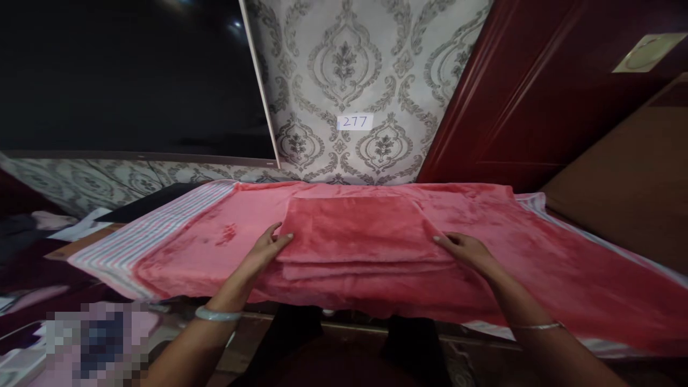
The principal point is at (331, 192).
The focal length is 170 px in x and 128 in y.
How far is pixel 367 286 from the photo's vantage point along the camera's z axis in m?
0.363

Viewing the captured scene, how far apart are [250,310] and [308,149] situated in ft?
3.455

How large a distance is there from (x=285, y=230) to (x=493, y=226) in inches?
25.00

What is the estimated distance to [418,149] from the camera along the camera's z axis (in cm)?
68.5

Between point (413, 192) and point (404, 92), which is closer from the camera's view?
point (404, 92)

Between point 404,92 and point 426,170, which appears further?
point 426,170

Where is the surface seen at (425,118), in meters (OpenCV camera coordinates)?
(0.328, -0.344, 0.604)

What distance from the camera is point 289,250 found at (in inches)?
14.83

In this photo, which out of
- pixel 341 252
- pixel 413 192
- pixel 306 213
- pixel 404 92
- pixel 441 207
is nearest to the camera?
pixel 341 252

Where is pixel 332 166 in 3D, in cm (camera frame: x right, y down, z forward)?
(0.3, -16.1, 77.0)

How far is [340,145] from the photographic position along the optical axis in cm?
70.1

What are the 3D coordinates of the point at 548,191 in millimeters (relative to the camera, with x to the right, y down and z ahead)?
(879, -13, 703)

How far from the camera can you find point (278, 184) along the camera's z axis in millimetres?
768

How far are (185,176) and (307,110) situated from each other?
2.547ft

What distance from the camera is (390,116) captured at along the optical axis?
61.0cm

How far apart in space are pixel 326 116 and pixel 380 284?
68.2 cm

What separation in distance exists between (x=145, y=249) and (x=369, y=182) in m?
0.820

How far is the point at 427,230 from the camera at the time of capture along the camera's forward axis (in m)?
0.430

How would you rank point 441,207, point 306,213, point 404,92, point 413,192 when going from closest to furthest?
point 306,213 → point 404,92 → point 441,207 → point 413,192

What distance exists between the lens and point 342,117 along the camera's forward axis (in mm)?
624

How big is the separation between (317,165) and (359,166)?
0.186 metres

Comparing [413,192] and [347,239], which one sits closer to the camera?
[347,239]

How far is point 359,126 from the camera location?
639 millimetres
